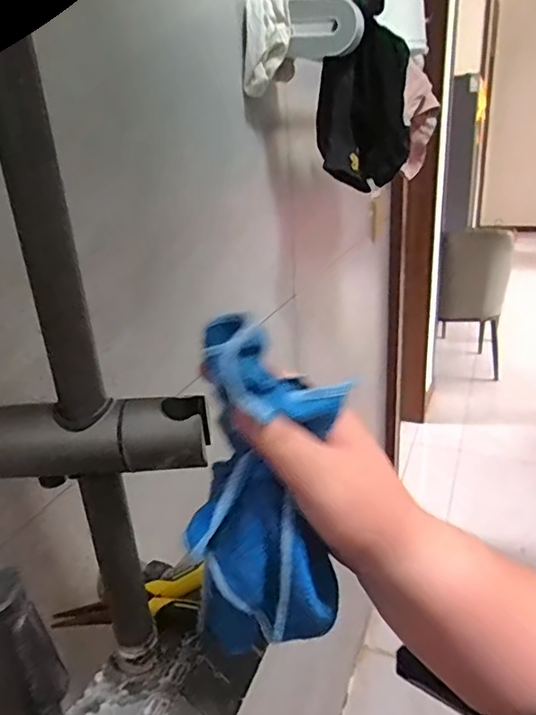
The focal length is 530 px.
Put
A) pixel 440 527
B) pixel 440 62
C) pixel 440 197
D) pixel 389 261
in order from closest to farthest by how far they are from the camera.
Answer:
1. pixel 440 527
2. pixel 389 261
3. pixel 440 62
4. pixel 440 197

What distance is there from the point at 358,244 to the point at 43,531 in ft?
3.416

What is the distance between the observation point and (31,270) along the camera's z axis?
251mm

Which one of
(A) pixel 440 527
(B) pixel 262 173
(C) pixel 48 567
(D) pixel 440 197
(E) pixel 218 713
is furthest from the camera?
(D) pixel 440 197

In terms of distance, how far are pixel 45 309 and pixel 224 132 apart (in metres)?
0.367

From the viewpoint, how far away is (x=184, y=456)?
27.6 cm

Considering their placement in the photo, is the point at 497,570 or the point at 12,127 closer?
the point at 12,127

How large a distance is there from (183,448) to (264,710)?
4.305 ft

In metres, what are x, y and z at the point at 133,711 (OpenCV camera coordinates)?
(-0.081, 0.214, 0.323)

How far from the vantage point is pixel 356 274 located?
4.350 ft

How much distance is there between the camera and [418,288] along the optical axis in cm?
240.7

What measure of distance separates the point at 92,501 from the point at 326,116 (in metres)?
0.472

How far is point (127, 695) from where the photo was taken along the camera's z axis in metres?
0.332

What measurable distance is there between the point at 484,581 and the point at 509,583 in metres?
0.018

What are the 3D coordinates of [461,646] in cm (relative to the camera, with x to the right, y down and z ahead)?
(9.5, 14.2, 26.2)

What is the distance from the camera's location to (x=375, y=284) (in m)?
1.384

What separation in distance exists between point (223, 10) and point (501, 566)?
1.741 ft

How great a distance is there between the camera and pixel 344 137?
589mm

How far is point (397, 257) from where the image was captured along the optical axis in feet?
4.715

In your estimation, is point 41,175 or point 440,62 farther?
point 440,62

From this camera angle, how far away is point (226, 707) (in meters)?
0.342

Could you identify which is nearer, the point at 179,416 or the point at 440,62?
the point at 179,416

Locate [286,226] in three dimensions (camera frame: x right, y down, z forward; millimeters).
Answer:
(25, -178, 728)
